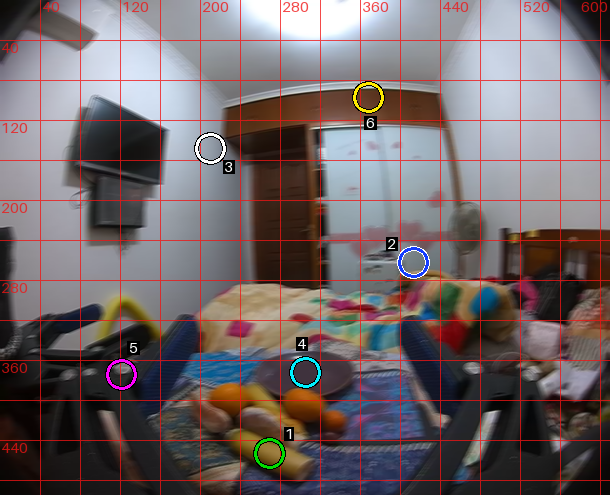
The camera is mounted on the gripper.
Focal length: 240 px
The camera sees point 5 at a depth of six centimetres.
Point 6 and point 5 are two hundred seventy-seven centimetres apart.
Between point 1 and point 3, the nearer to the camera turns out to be point 1.
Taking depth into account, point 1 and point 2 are two hundred twenty-three centimetres apart.
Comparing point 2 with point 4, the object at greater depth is point 2.
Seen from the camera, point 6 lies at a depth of two hundred six centimetres.
